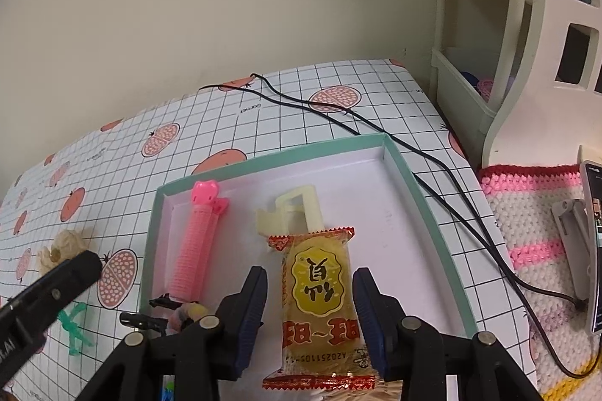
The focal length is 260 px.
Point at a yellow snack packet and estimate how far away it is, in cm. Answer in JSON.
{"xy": [322, 302], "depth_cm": 12.6}
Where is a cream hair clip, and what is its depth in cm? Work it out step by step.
Location: (292, 209)
Edges: (255, 219), (319, 206)
Size in pixels = √((319 − 255)² + (219 − 206)²) = 65 px
Real size ≈ 4.8 cm
Depth = focal length × real size ÷ size in pixels = 260 × 4.8 ÷ 65 = 19.2 cm
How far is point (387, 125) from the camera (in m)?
0.28
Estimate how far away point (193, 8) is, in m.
0.31
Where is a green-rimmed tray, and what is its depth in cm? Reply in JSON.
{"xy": [422, 205], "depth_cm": 18.5}
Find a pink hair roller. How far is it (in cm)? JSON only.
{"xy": [199, 245], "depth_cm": 19.6}
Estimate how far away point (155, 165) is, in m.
0.30
